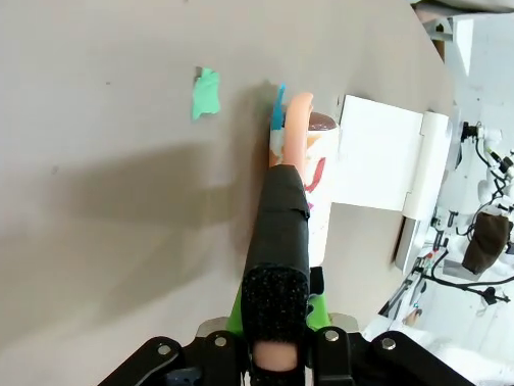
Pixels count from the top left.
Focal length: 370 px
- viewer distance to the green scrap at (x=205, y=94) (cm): 18.9
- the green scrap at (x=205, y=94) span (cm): 2.5
